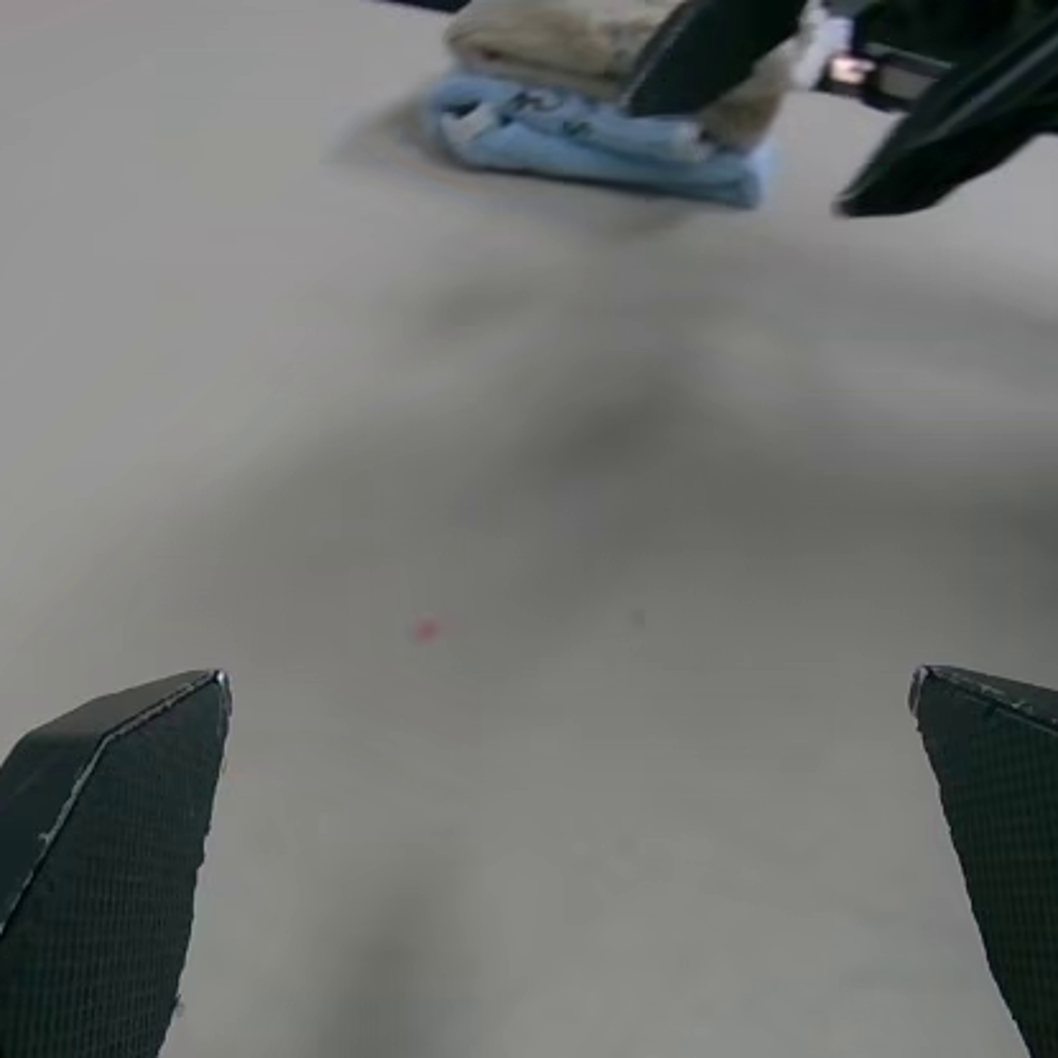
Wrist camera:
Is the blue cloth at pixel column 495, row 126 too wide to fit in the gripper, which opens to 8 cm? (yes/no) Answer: no
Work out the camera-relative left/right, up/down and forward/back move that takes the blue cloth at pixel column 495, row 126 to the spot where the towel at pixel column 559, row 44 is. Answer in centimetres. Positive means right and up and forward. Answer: (2.9, 2.8, -1.9)
